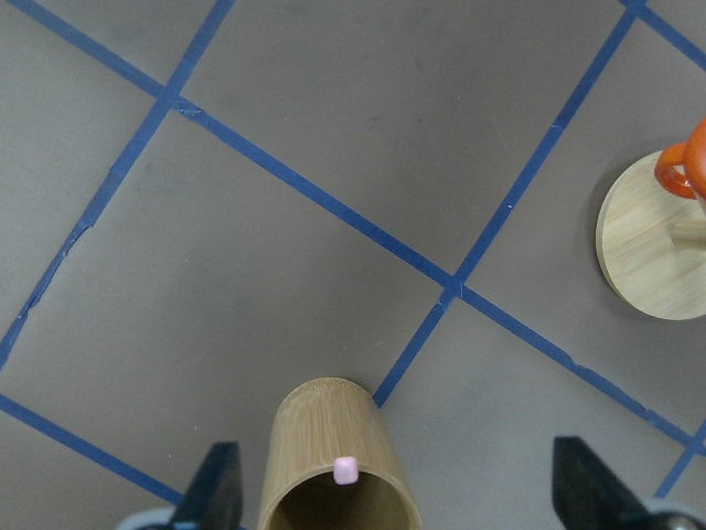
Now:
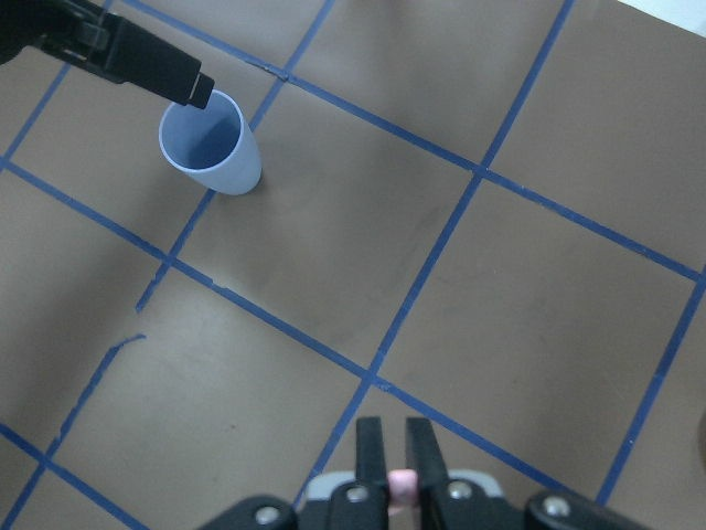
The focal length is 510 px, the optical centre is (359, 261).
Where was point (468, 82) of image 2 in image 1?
out of view
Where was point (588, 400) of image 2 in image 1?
[466, 150]
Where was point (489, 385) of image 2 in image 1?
[339, 122]
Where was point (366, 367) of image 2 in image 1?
[164, 82]
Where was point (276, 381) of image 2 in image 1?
[22, 93]
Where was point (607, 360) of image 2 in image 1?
[498, 100]
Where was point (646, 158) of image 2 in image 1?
out of view
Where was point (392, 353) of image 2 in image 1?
[203, 65]
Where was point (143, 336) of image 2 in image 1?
out of view
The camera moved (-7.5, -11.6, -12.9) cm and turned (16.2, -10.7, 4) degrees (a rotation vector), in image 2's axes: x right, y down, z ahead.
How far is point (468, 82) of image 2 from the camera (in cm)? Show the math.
In image 1: out of view, so can't triangulate
Depth by eye: about 55.0 cm
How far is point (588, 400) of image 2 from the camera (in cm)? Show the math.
In image 1: (466, 150)
Lens distortion: small
With the camera's turn undone = (466, 150) rotated by (-16.2, 10.7, -4) degrees = (564, 283)
Parallax in y = 283 - 400 = -117 px
Pixels from centre = 283 - 261 = 22 px
Depth = (focal length * move down - pixels from centre * move ahead) / parallax = (510 * (-11.6) - 22 * (-12.9)) / (-117) = (-5916 - (-283.8)) / (-117) = -5632.2 / (-117) = 48.1 cm
